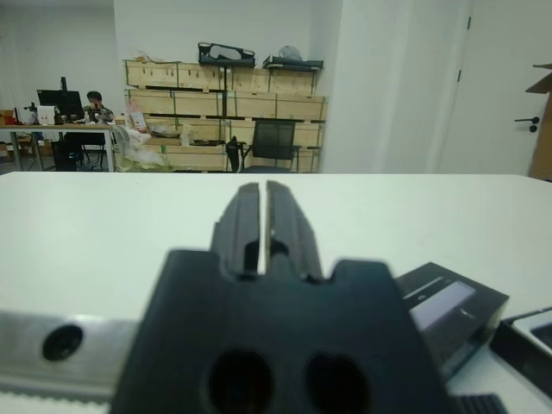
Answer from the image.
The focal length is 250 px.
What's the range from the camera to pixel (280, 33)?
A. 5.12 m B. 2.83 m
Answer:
B
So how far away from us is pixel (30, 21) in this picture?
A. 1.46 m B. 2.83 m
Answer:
B
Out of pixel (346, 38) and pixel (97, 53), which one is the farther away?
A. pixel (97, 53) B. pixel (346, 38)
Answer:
A
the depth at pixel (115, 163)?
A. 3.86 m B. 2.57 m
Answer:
B
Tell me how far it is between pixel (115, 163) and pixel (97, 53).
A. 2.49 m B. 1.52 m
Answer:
B
